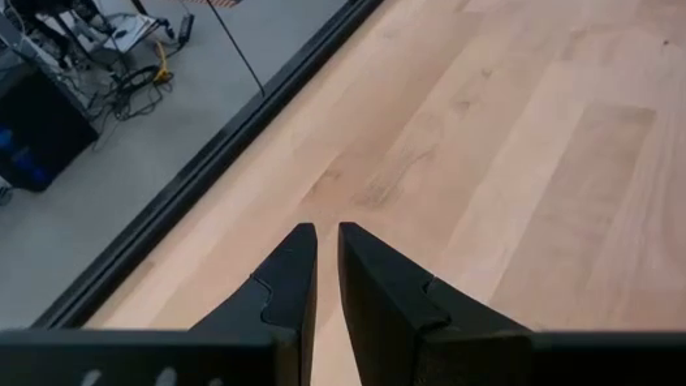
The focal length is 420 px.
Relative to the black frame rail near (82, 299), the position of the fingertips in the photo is higher.
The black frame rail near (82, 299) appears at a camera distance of 411 millimetres.
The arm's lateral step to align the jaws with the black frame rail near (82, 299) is 209 millimetres to the left.
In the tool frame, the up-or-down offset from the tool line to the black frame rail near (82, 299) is 200 millimetres down.
